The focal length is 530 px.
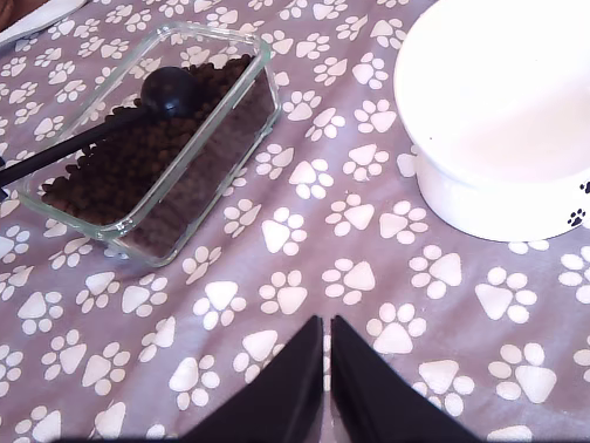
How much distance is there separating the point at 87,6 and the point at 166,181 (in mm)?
399

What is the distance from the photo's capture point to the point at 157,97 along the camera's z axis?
0.393m

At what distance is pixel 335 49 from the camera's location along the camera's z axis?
17.93 inches

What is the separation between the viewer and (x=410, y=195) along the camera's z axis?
34.8 cm

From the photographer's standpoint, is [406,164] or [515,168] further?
[406,164]

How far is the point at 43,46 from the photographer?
609 mm

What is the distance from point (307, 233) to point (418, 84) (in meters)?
0.120

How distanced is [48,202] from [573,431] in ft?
1.125

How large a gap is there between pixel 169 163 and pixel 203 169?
0.025 m

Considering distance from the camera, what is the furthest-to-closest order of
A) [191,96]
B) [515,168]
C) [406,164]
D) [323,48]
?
[323,48]
[191,96]
[406,164]
[515,168]

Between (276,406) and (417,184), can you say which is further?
(417,184)

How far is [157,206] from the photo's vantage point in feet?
1.119

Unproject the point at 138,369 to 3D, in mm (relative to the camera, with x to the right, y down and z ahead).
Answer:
(-94, 90, 327)

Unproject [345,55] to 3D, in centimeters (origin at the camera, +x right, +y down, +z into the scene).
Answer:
(4.3, -14.0, 44.6)

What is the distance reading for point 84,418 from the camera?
1.074ft

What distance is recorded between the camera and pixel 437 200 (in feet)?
1.061

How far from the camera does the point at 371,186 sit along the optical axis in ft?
1.186

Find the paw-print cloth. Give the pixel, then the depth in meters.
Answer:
(322, 231), 0.352 meters
